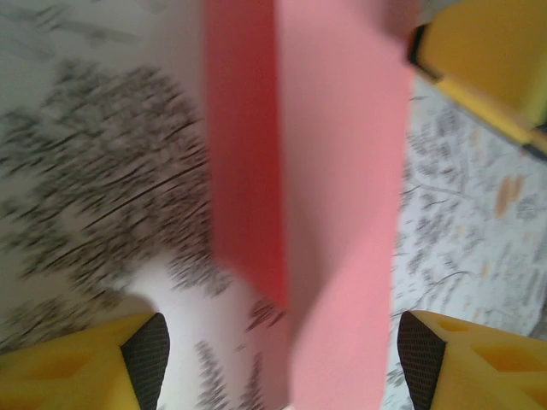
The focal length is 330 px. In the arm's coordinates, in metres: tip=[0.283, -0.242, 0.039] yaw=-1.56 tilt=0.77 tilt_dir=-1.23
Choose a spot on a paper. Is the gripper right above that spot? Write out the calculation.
Paper: at (333, 213)
Spot straight below the gripper: (232, 296)
Gap right in the picture ≈ 0.050 m
Gap up in the picture ≈ 0.019 m
Picture right, in the arm's axes = (cos(yaw), sin(yaw)) = (cos(-1.56), sin(-1.56)) = (0.011, -1.000)
Picture up, in the arm's axes = (-sin(yaw), cos(yaw)) = (1.000, 0.011)
Move = gap right × picture right + gap up × picture up = 0.050 × (0.011, -1.000) + 0.019 × (1.000, 0.011) = (0.020, -0.050) m
New position = tip + move = (0.283, -0.242) + (0.020, -0.050) = (0.303, -0.292) m
Length of the move = √(0.020² + (-0.050)²) = 0.054 m
Lined up (within 0.02 m)? 0.054 ≥ 0.02, so no
